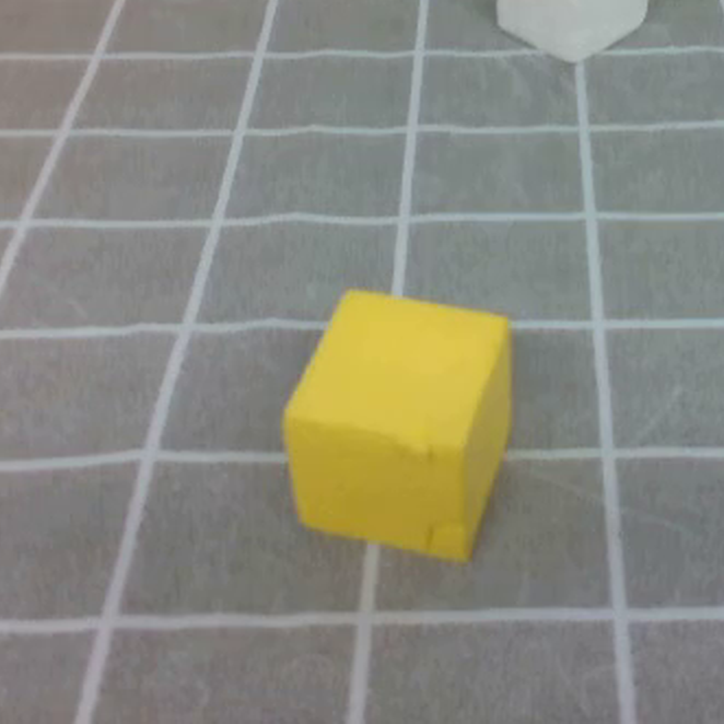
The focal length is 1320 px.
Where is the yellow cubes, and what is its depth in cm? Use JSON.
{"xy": [399, 421], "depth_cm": 24.0}
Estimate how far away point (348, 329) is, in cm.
25.8
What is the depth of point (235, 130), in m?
0.367
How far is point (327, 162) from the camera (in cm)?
35.5
